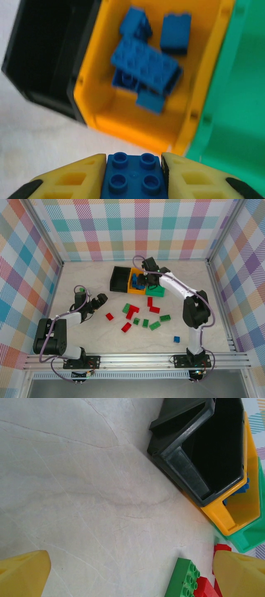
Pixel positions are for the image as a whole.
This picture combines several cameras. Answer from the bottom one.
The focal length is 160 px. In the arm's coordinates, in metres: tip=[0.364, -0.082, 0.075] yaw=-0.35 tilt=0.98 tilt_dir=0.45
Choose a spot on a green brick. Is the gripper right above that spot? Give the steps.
Green brick: pixel (182, 583)
Spot straight below the gripper: (81, 550)
Error right in the image ≈ 0.132 m
Error up in the image ≈ -0.052 m
Image right, in the arm's axes = (cos(yaw), sin(yaw)) = (cos(-0.35), sin(-0.35)) = (0.939, -0.343)
Image up, in the arm's axes = (-sin(yaw), cos(yaw)) = (0.343, 0.939)
Move = error right * image right + error up * image up = 0.132 * (0.939, -0.343) + (-0.052) * (0.343, 0.939) = (0.106, -0.094) m
Target = tip + move = (0.364, -0.082) + (0.106, -0.094) = (0.470, -0.176) m
Length of the move = sqrt(0.106^2 + (-0.094)^2) = 0.142 m
Lined up (within 0.02 m)? 0.142 >= 0.02, so no
